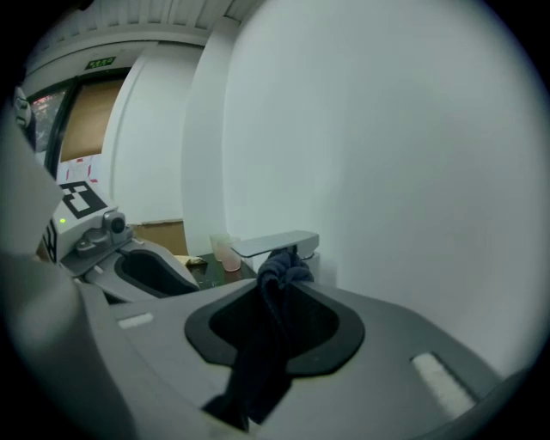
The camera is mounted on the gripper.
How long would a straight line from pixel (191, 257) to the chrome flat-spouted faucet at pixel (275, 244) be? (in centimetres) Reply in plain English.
From pixel (191, 257) to the chrome flat-spouted faucet at pixel (275, 244) it is 44.3 centimetres.
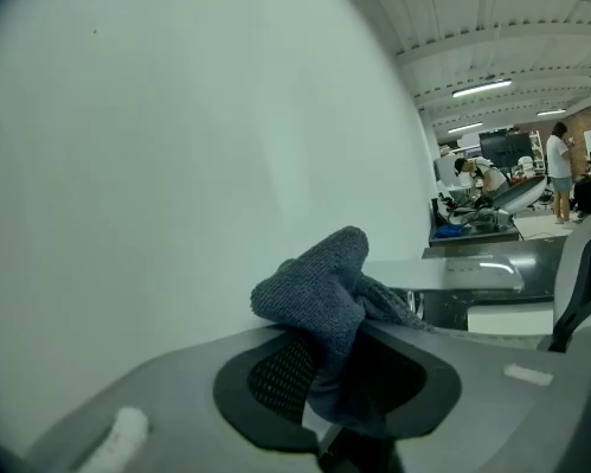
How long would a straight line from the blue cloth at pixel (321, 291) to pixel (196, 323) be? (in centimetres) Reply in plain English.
From the blue cloth at pixel (321, 291) to pixel (196, 323) it is 6.5 centimetres.
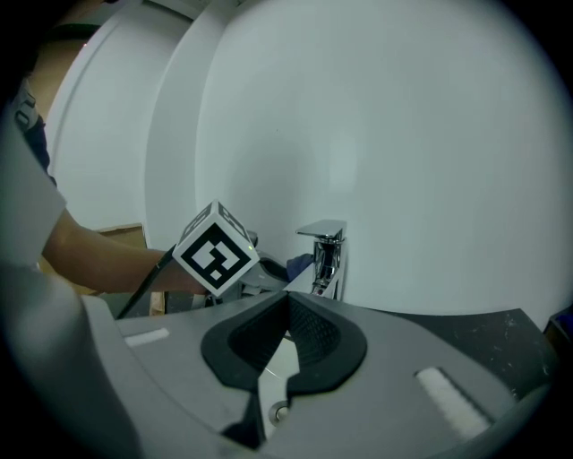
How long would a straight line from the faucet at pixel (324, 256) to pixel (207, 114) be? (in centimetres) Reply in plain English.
From the faucet at pixel (324, 256) to pixel (207, 114) it is 64.7 centimetres.
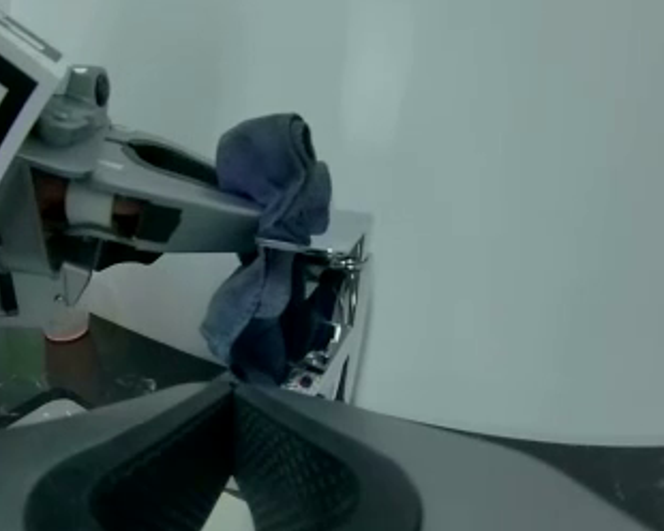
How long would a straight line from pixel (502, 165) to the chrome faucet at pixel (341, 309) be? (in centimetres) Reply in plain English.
From pixel (502, 165) to the chrome faucet at pixel (341, 309) it is 15.3 centimetres.
